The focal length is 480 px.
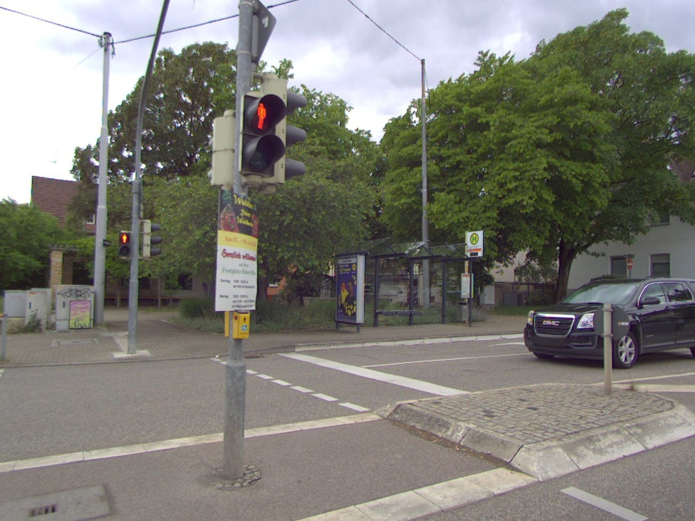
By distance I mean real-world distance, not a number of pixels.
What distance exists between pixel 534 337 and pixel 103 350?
9.36 metres

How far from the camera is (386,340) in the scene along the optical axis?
521 inches

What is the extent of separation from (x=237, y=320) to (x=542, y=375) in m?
6.15

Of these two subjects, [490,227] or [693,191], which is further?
[693,191]

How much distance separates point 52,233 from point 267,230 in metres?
19.2

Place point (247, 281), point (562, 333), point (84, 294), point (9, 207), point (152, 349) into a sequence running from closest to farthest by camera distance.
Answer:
point (247, 281) < point (562, 333) < point (152, 349) < point (84, 294) < point (9, 207)

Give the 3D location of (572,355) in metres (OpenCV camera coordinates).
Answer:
(4.60, 1.89, 10.33)

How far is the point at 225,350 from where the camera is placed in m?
10.9

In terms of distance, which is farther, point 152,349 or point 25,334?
point 25,334

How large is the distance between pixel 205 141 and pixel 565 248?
30.2 m

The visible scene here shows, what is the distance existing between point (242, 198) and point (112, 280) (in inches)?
1042

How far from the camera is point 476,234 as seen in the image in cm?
1822

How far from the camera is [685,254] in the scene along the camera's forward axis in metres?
30.9

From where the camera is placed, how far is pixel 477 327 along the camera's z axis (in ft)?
51.5

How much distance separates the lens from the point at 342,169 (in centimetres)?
1639

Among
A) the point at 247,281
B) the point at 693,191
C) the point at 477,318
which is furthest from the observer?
the point at 693,191

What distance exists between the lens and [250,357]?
394 inches

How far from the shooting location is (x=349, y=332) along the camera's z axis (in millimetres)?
13754

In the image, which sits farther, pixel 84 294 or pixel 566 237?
pixel 566 237

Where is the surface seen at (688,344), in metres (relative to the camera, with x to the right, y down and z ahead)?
(7.20, 1.72, 10.91)

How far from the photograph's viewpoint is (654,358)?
1006 centimetres

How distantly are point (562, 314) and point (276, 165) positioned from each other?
768 cm

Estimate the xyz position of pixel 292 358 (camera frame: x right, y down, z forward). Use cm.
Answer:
(-115, 196, 988)
